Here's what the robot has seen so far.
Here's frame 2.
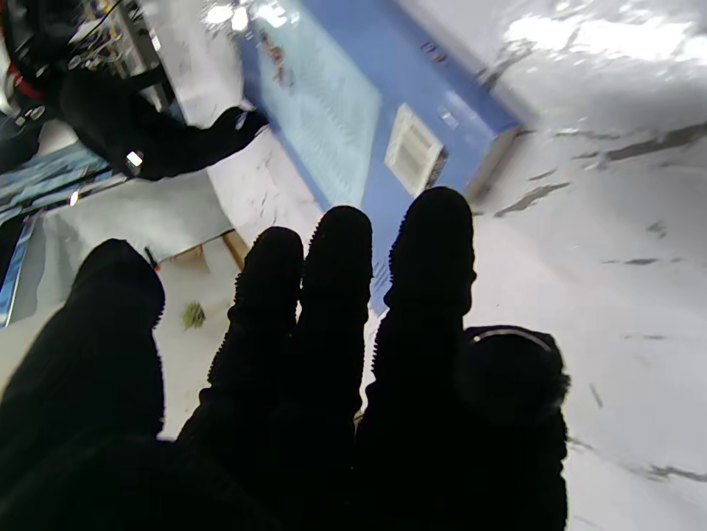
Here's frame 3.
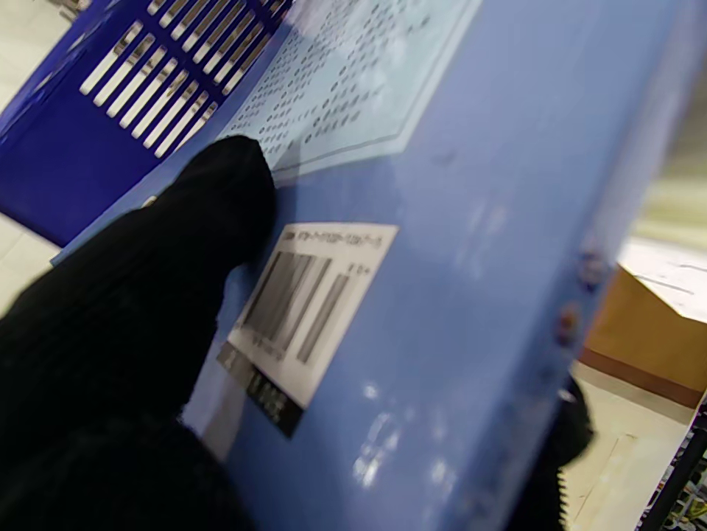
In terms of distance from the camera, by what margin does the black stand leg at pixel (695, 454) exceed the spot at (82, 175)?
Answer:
38.1 centimeters more distance.
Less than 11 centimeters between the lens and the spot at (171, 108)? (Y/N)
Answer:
N
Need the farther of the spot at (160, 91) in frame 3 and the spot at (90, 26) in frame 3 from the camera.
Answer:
My answer is the spot at (160, 91) in frame 3.
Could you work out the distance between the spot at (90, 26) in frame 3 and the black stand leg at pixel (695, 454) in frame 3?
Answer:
That's roughly 80.0 centimeters.
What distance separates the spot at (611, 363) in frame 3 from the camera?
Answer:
I'd estimate 65.9 centimeters.
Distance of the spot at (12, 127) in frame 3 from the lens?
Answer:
17.4 centimeters, roughly.
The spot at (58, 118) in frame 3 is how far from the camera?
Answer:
About 19.0 centimeters from the camera.
